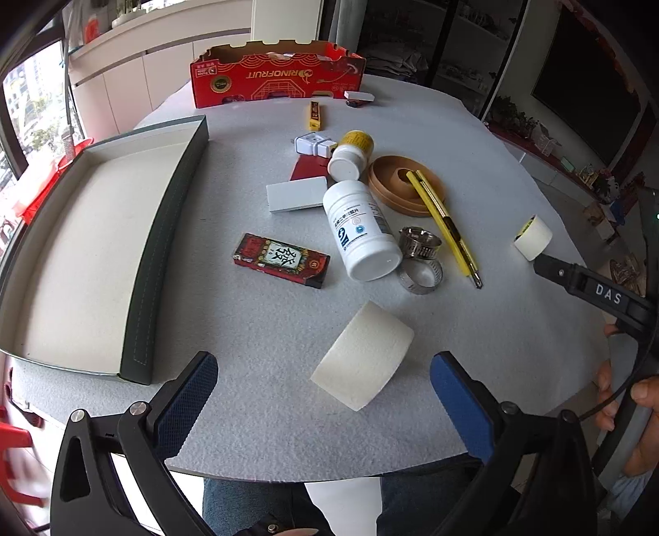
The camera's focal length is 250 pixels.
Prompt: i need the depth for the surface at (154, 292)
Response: I'd say 14.2 cm.

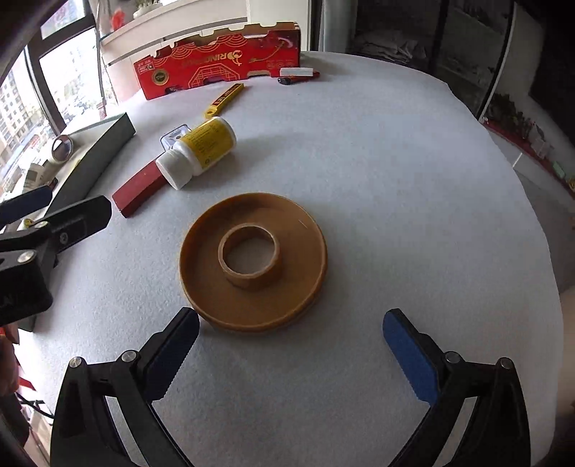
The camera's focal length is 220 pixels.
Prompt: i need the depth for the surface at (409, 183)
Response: I'd say 16.3 cm.

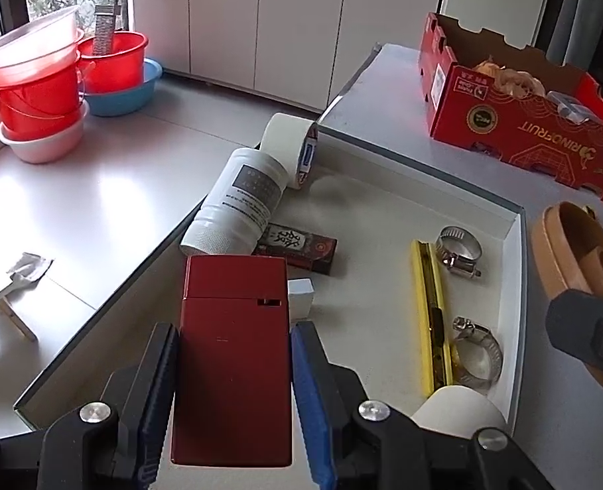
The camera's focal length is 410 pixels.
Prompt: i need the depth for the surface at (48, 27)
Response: I'd say 85.9 cm.

